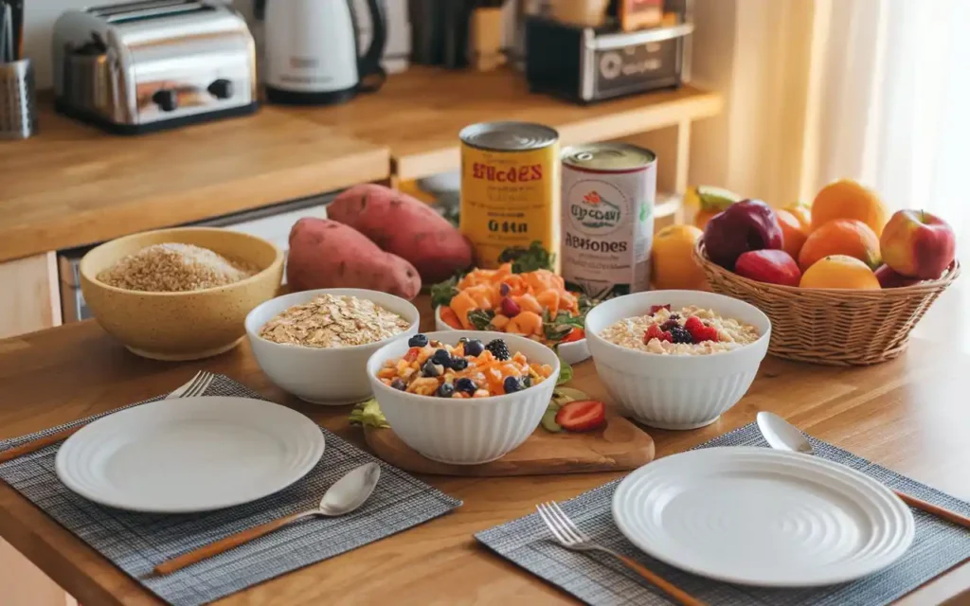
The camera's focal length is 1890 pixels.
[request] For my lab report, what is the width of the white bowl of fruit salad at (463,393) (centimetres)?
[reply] 15 centimetres
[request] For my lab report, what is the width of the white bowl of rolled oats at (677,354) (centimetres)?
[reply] 16 centimetres
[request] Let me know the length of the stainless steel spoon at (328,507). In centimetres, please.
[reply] 21 centimetres
